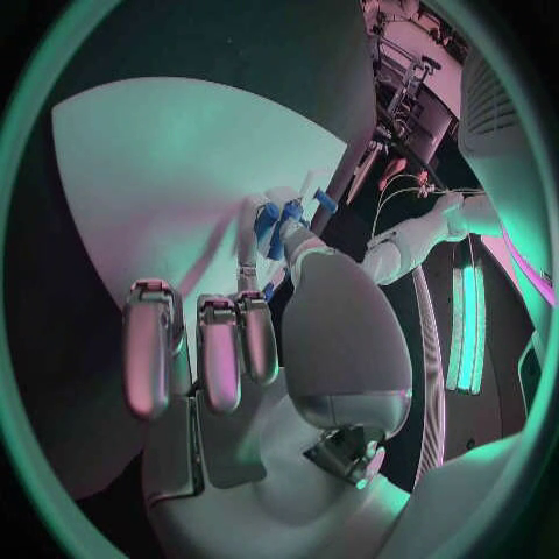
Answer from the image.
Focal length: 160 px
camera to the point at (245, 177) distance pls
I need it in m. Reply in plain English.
The depth of the point at (245, 177) is 0.107 m.

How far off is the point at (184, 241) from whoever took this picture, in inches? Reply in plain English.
From the lens, the point at (184, 241) is about 3.7 in away.

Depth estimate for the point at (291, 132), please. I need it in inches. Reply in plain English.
From the lens, the point at (291, 132) is about 4.5 in away.

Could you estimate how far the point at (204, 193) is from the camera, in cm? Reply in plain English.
The camera sees the point at (204, 193) at a depth of 8.6 cm.

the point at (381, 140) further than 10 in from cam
yes

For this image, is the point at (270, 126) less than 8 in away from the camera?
yes

